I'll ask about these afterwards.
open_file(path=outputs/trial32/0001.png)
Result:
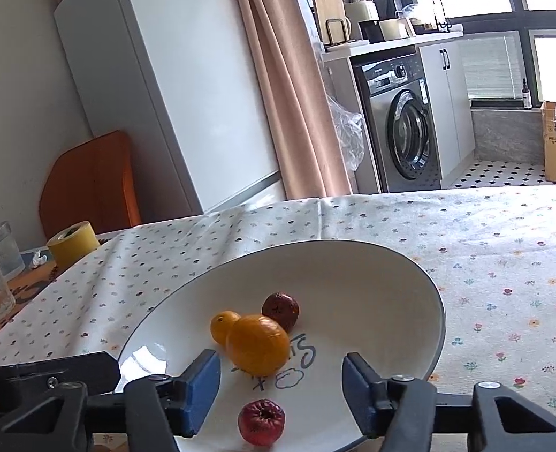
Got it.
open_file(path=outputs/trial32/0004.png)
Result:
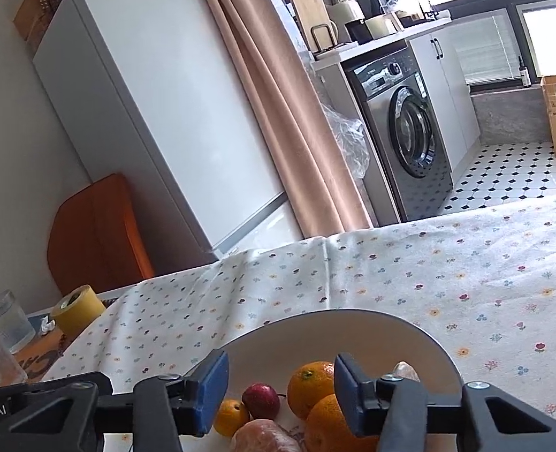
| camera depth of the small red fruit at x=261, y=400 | 238 mm |
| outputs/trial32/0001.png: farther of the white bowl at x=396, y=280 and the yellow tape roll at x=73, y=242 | the yellow tape roll |
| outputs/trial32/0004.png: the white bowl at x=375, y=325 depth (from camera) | 245 mm |
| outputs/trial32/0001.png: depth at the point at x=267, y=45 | 1168 mm |
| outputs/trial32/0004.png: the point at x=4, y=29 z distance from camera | 1090 mm |
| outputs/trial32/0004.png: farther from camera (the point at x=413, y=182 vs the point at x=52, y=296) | the point at x=413, y=182 |
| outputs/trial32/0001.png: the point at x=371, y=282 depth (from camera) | 270 mm |
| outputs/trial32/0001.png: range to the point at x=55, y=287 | 473 mm |
